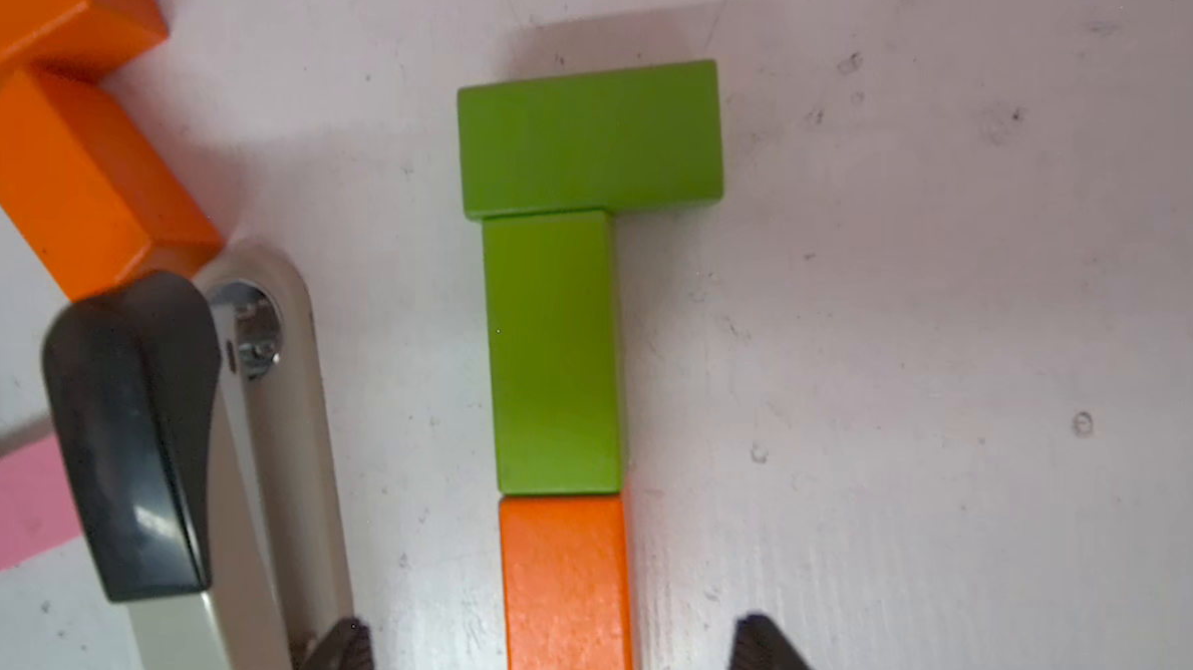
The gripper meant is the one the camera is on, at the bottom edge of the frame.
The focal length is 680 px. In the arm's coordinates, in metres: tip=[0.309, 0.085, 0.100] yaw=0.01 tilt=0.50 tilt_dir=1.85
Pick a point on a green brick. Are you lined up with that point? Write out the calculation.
Green brick: at (589, 136)
Where the gripper would land: (604, 512)
Gap right in the image ≈ -0.004 m
Gap up in the image ≈ 0.081 m
Image right, in the arm's axes = (cos(yaw), sin(yaw)) = (cos(0.01), sin(0.01)) = (1.000, 0.010)
Image up, in the arm's axes = (-sin(yaw), cos(yaw)) = (-0.010, 1.000)
Move = gap right · image right + gap up · image up = -0.004 · (1.000, 0.010) + 0.081 · (-0.010, 1.000) = (-0.005, 0.081) m
Target = tip + move = (0.309, 0.085) + (-0.005, 0.081) = (0.304, 0.166) m
Length of the move = √((-0.005)² + 0.081²) = 0.081 m
Lined up (within 0.02 m)? 0.081 ≥ 0.02, so no
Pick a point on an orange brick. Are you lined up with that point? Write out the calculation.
Orange brick: at (570, 635)
Where the gripper would land: (604, 512)
Gap right in the image ≈ -0.007 m
Gap up in the image ≈ -0.027 m
Image right, in the arm's axes = (cos(yaw), sin(yaw)) = (cos(0.01), sin(0.01)) = (1.000, 0.010)
Image up, in the arm's axes = (-sin(yaw), cos(yaw)) = (-0.010, 1.000)
Move = gap right · image right + gap up · image up = -0.007 · (1.000, 0.010) + (-0.027) · (-0.010, 1.000) = (-0.007, -0.027) m
Target = tip + move = (0.309, 0.085) + (-0.007, -0.027) = (0.302, 0.058) m
Length of the move = √((-0.007)² + (-0.027)²) = 0.028 m
Lined up (within 0.02 m)? 0.028 ≥ 0.02, so no
